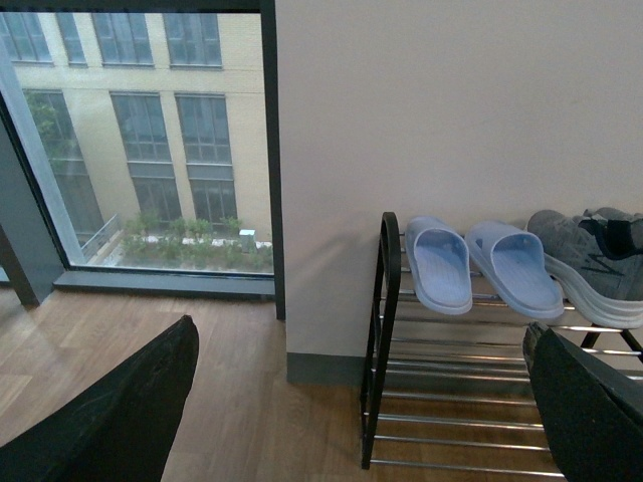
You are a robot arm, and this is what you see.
[request] Kindly provide the distance between the spot at pixel (39, 172) and the spot at pixel (641, 134). Give it in m. Round it. Number only.
[reply] 1.42
[request] Kindly provide the distance between the spot at pixel (563, 330) and the spot at pixel (261, 391). Give it in m. Round it. Number only.
[reply] 0.69
[request] Kindly provide the distance between the spot at pixel (193, 419) and the spot at pixel (58, 330). Give it in m. Round it. Number only.
[reply] 0.61
[request] The spot at pixel (193, 419) vs the spot at pixel (563, 330), which is nearer the lens?
[reply] spot at pixel (563, 330)
